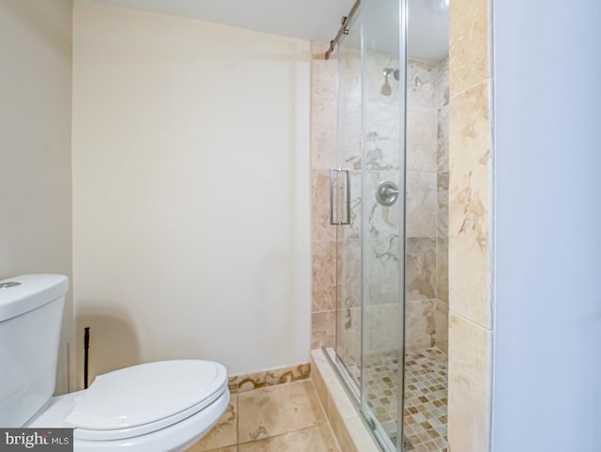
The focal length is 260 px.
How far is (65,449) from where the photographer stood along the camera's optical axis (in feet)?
2.24

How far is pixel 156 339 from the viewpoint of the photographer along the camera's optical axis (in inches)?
50.8

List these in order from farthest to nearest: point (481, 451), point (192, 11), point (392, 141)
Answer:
point (192, 11) > point (392, 141) > point (481, 451)

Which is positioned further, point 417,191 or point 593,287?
point 417,191

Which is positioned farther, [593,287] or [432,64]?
[432,64]

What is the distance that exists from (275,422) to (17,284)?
111 centimetres

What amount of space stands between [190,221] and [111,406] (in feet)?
2.59

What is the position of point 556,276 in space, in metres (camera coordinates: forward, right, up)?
(0.48, 0.48, -0.10)

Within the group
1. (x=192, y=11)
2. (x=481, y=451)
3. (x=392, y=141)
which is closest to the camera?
(x=481, y=451)

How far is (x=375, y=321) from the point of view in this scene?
46.7 inches

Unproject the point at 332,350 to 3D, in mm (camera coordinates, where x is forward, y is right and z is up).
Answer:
(1485, 186, -712)

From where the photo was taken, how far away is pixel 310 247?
58.3 inches

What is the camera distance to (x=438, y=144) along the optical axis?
53.6 inches

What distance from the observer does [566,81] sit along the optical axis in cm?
48

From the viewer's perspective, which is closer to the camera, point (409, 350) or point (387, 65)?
point (387, 65)

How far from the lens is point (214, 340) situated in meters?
1.36

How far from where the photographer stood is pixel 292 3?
1190 millimetres

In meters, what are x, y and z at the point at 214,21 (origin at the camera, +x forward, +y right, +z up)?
(1.32, -0.44, 1.04)

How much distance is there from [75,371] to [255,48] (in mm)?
1836

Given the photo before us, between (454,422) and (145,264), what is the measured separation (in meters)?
1.33

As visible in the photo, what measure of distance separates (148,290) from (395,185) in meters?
1.26

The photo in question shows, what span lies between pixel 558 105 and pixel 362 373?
113 cm

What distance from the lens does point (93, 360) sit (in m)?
1.23
